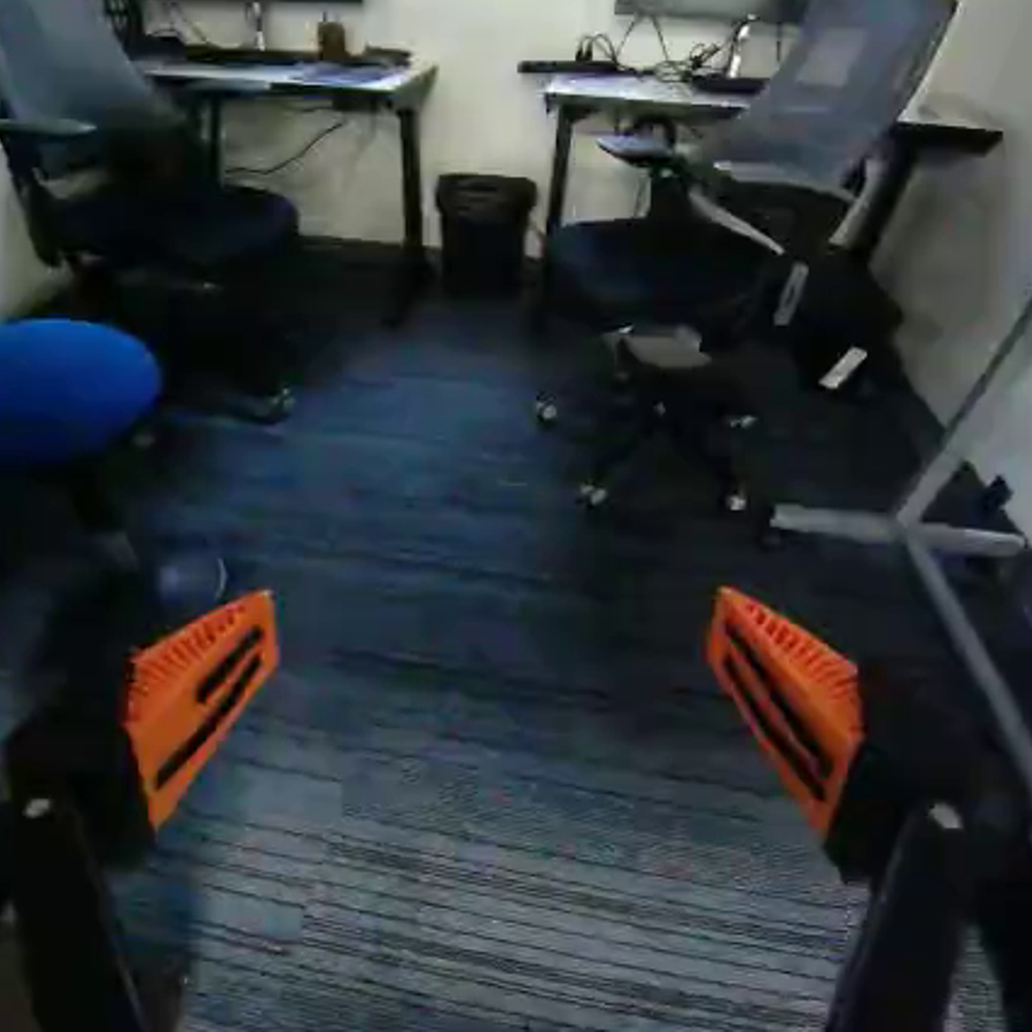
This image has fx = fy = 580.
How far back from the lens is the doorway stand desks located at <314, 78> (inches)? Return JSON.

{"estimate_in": 67.0}

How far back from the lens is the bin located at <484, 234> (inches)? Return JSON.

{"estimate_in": 85.9}

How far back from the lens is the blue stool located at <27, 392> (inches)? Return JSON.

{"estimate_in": 29.9}

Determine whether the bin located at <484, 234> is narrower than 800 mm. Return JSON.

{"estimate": true}

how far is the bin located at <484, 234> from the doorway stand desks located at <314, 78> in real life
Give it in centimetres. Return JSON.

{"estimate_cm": 74.4}

